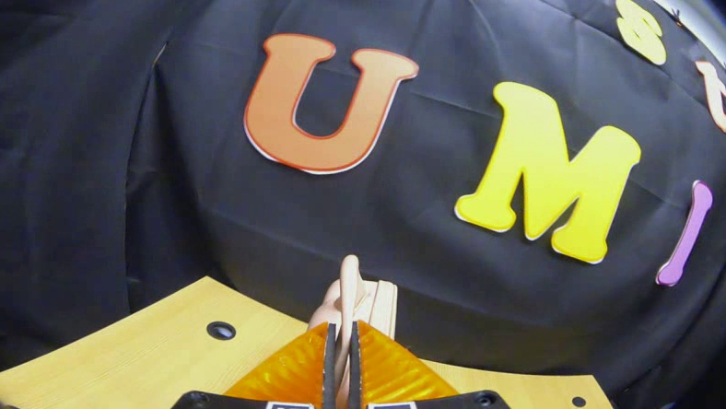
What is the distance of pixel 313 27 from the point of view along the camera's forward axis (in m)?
0.481

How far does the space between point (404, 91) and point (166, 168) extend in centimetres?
53.0

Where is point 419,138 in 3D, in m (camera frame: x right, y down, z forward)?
(0.096, -0.125, 0.479)

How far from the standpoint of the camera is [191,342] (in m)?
0.376

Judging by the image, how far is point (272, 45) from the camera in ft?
1.606

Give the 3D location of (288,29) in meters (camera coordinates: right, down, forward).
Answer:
(-0.146, -0.405, 0.486)

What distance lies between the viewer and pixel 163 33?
0.427 meters

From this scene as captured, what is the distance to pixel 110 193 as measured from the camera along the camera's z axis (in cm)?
49.0

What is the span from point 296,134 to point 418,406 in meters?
0.506

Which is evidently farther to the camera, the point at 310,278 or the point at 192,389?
the point at 310,278

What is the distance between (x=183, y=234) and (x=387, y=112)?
0.533m

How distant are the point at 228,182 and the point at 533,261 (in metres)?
0.600

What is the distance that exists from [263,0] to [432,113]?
0.473 metres

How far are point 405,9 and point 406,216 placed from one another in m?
0.454

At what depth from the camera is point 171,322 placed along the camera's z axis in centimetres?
39.8

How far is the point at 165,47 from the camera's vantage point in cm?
45.2

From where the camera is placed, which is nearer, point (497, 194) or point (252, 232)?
point (497, 194)

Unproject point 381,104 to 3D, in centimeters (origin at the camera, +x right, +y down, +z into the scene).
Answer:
(3.4, -19.5, 48.0)

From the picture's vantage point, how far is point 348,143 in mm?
495

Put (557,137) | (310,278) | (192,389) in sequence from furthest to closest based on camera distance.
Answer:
(310,278) → (557,137) → (192,389)

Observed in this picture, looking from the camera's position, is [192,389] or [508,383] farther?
[508,383]

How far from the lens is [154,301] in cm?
61.9

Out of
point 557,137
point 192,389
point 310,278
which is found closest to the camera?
point 192,389
